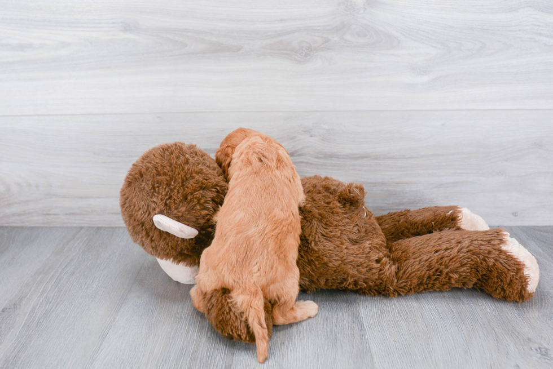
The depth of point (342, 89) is 0.819 metres.
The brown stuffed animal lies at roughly 0.713 metres from the camera.
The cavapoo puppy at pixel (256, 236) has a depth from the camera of 0.633 metres.
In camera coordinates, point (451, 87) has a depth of 0.821 metres.
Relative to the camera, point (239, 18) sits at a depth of 0.788 metres.
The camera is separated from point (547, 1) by 0.780 metres.
